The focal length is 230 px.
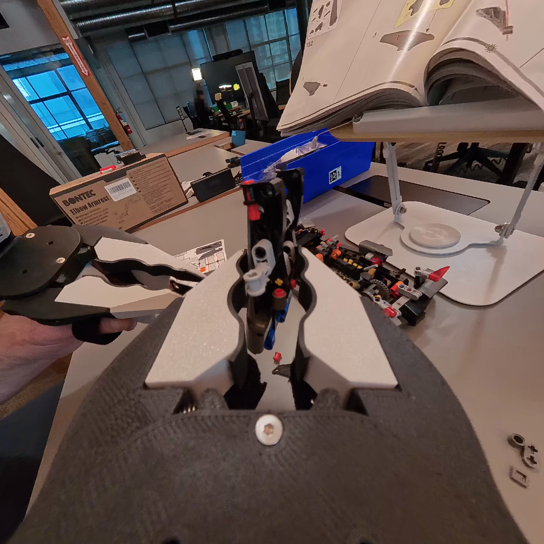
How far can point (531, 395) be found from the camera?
181 mm

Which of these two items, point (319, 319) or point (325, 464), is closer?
point (325, 464)

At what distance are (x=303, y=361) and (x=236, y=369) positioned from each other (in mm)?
21

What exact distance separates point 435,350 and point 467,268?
0.132 meters

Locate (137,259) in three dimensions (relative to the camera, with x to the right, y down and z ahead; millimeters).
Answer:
(-116, -11, 197)

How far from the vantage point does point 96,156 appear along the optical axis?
4607mm

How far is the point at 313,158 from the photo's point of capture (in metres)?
0.481

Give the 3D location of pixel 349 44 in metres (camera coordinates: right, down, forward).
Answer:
(0.100, -0.294, 0.295)

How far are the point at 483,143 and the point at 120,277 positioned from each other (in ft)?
9.800

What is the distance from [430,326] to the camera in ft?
0.801

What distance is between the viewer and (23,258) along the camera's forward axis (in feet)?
0.593

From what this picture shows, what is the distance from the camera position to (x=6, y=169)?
0.906 m

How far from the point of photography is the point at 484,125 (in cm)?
19.9

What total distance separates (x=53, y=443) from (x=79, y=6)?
7001 millimetres

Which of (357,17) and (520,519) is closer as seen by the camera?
(520,519)

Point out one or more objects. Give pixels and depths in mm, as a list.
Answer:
- table (448, 351): 220 mm
- sticker sheet (206, 256): 458 mm
- white stand (427, 235): 338 mm
- cardboard box (118, 194): 592 mm
- open instruction book (412, 59): 216 mm

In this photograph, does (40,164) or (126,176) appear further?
(40,164)

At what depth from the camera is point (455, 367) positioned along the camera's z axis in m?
0.209
